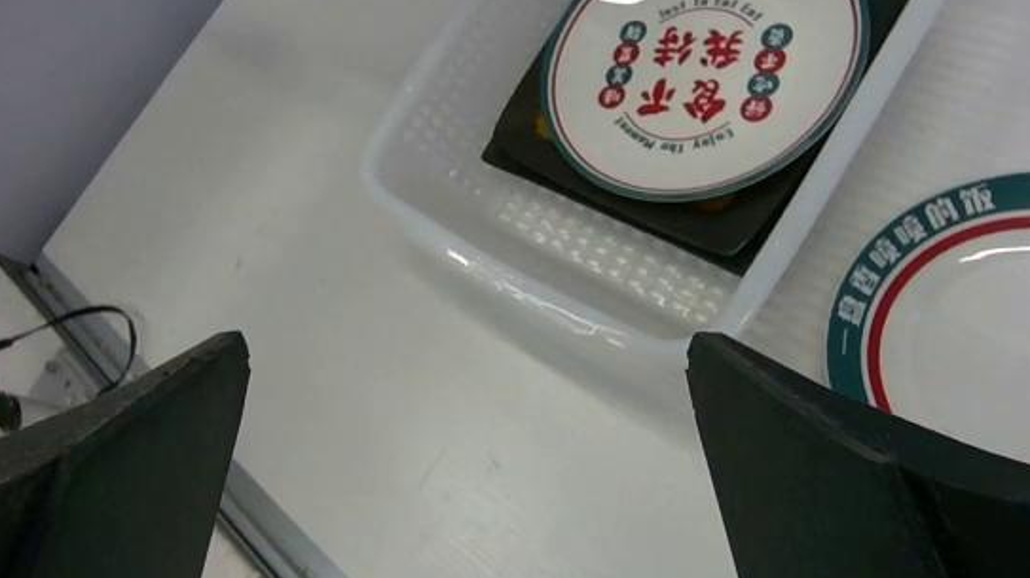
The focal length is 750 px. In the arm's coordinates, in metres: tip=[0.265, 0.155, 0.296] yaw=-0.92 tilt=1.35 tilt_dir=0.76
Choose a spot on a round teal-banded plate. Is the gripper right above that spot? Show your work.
Round teal-banded plate: at (951, 309)
Where the gripper would land: (720, 524)
Error right in the image ≈ 0.133 m
Error up in the image ≈ 0.096 m
Image right, in the arm's axes = (cos(yaw), sin(yaw)) = (cos(-0.92), sin(-0.92)) = (0.606, -0.796)
Image up, in the arm's axes = (-sin(yaw), cos(yaw)) = (0.796, 0.606)
Move = error right × image right + error up × image up = 0.133 × (0.606, -0.796) + 0.096 × (0.796, 0.606) = (0.157, -0.048) m
New position = tip + move = (0.265, 0.155) + (0.157, -0.048) = (0.422, 0.107) m
Length of the move = √(0.157² + (-0.048)²) = 0.164 m
Lined up (within 0.02 m)? 0.164 ≥ 0.02, so no
